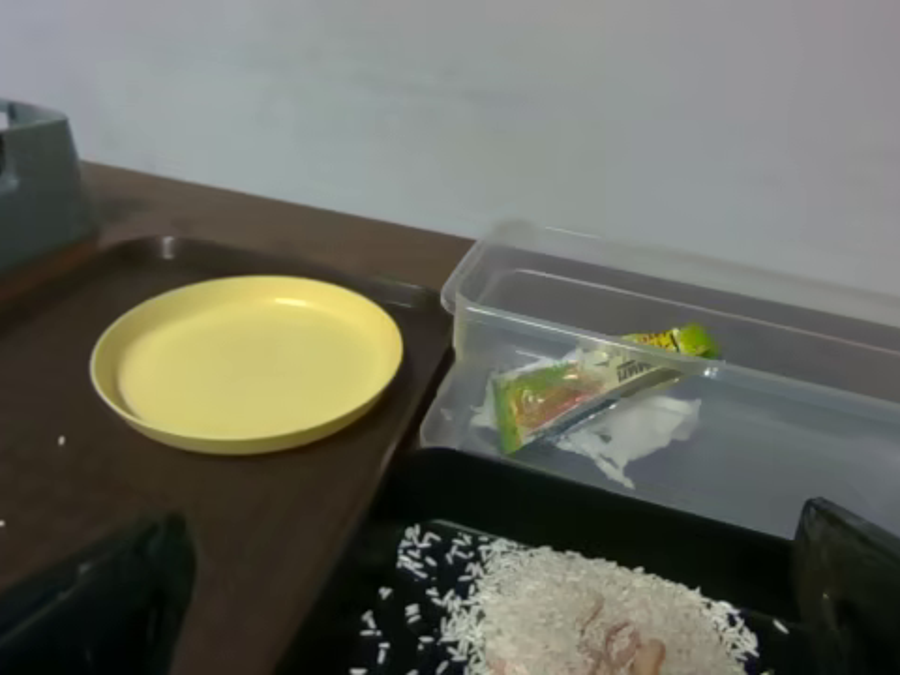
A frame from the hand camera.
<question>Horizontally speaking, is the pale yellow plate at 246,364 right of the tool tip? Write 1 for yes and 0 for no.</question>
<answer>0</answer>
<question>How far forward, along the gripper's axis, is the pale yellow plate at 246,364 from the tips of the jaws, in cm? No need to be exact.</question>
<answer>The forward offset of the pale yellow plate at 246,364 from the gripper's fingertips along the approach axis is 28 centimeters.</answer>
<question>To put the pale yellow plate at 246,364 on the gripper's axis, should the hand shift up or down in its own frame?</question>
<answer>In the gripper's frame, pointing straight at the pale yellow plate at 246,364 requires the gripper to move down.</answer>
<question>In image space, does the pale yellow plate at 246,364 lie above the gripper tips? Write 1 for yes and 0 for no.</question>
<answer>1.</answer>
